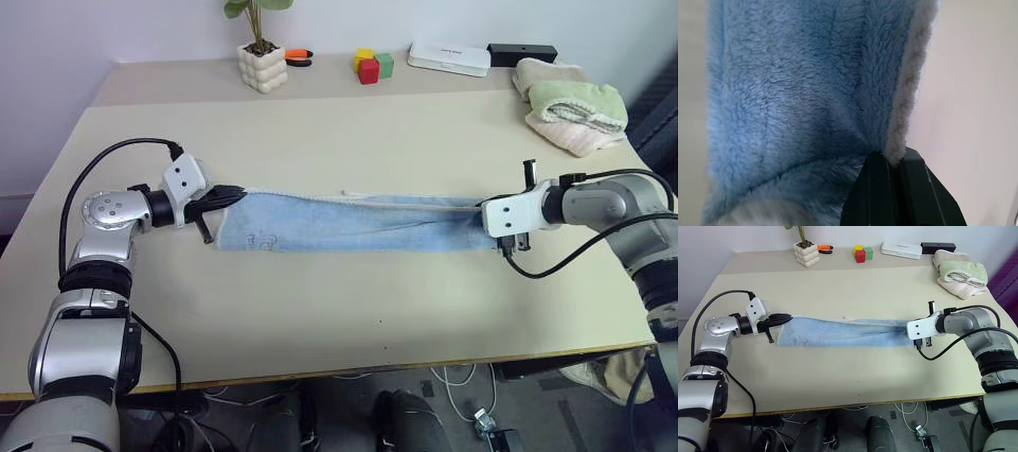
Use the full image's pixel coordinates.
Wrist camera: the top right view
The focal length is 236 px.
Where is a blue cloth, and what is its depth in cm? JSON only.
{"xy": [796, 101], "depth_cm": 9.2}
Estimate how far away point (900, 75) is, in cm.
8.1
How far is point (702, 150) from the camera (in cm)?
8.2
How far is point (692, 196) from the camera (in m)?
0.083
